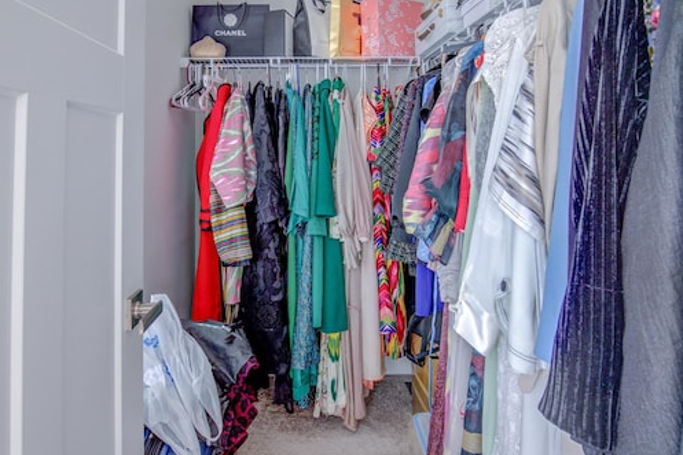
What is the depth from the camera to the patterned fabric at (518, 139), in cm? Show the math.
Edge pixels: (522, 58), (536, 240)
Real span parallel to the image plane ≈ 35.5 cm
Span in the image = √((536 - 522)² + (240 - 58)²) = 183 px
Focal length ≈ 390 px
Distance from the camera = focal length · real span / span in the image = 390 · 35.5 / 183 = 75.7 cm
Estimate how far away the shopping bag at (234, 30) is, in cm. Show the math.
Edge pixels: (190, 30), (265, 30)
Real span parallel to the image plane ≈ 37.0 cm
Span in the image = 265 - 190 = 75 px
Distance from the camera = focal length · real span / span in the image = 390 · 37.0 / 75 = 192.4 cm
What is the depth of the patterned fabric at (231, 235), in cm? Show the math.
Edge pixels: (228, 207), (237, 266)
Real span parallel to the image plane ≈ 24.7 cm
Span in the image = √((237 - 228)² + (266 - 207)²) = 60 px
Distance from the camera = focal length · real span / span in the image = 390 · 24.7 / 60 = 160.6 cm
